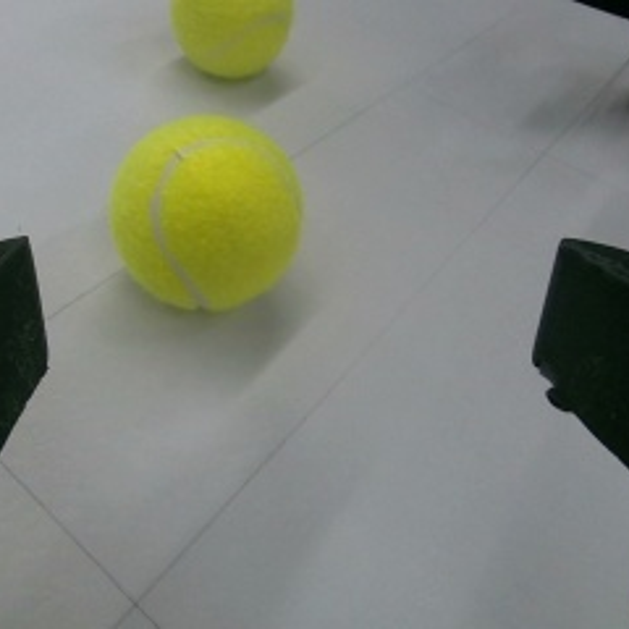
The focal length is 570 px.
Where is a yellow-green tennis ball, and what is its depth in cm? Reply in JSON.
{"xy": [231, 32], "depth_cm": 28.6}
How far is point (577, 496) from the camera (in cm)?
18.4
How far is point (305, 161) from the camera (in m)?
0.286
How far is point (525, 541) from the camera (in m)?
0.172
